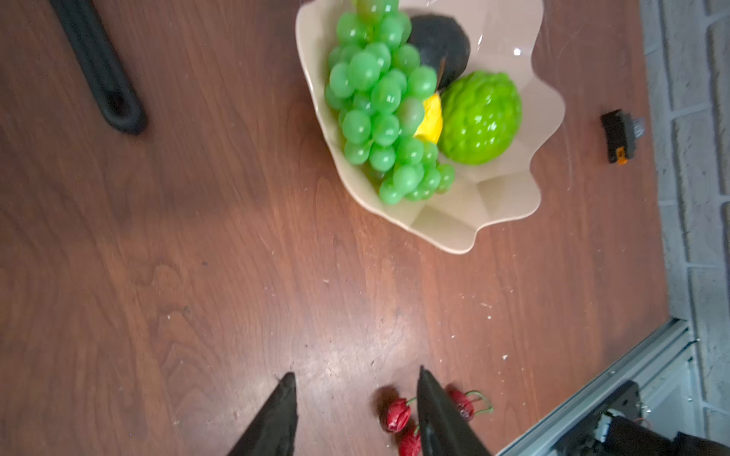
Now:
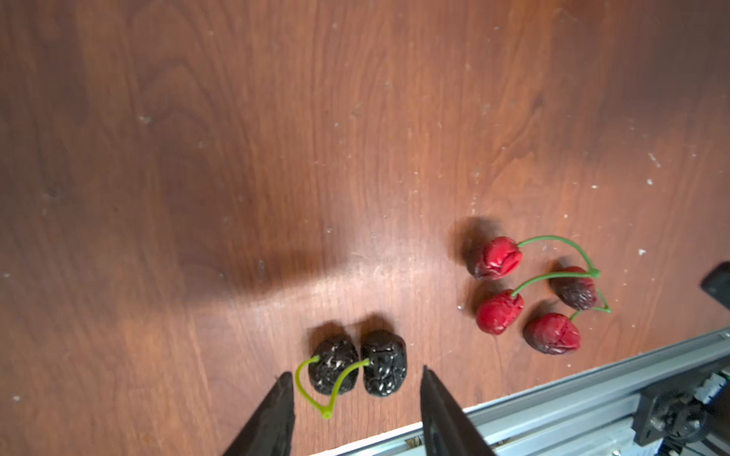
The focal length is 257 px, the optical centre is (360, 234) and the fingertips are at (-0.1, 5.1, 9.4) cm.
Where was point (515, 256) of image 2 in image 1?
[404, 413]
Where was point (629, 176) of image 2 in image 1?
[474, 321]
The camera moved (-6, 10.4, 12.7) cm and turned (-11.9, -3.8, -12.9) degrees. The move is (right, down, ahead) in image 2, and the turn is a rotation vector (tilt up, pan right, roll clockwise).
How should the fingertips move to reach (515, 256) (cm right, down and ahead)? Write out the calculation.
Same point in image 1: (404, 413)
Lens distortion: small
With the camera's turn undone = (404, 413) rotated by (11.9, 3.8, 12.9) degrees = (384, 351)
Shift in x = 384 − 515 = -131 px
Pixels from centre = 384 − 360 = 24 px
Depth = (focal length × move right − pixels from centre × move ahead) / shift = (257 × (-6) − 24 × 12.7) / (-131) = (-1542 − 304.8) / (-131) = -1846.8 / (-131) = 14.1 cm
Right of the camera = (x − centre x) × depth / focal length = (515 − 360) × 14.1 / 257 = 8.5 cm
Down from the camera = (y − centre y) × depth / focal length = (256 − 234) × 14.1 / 257 = 1.2 cm
Offset = (right, down, depth) − fingertips = (8.5, 1.2, 14.1) − (-0.1, 5.1, 9.4) = (8.6, -3.9, 4.7) cm
Is that point where the fingertips would close? no
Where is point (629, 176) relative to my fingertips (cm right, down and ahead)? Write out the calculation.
Same point in image 1: (474, 321)
Lens distortion: small
With the camera's turn undone = (474, 321) rotated by (11.9, 3.8, 12.9) degrees = (472, 291)
Shift in x = 472 − 629 = -157 px
Pixels from centre = 472 − 360 = 112 px
Depth = (focal length × move right − pixels from centre × move ahead) / shift = (257 × (-6) − 112 × 12.7) / (-157) = (-1542 − 1422.4) / (-157) = -2964.4 / (-157) = 18.9 cm
Right of the camera ≈ 19.9 cm
Down from the camera ≈ -4.0 cm
Offset = (right, down, depth) − fingertips = (19.9, -4.0, 18.9) − (-0.1, 5.1, 9.4) = (20.0, -9.1, 9.5) cm
Is that point where the fingertips would close? no
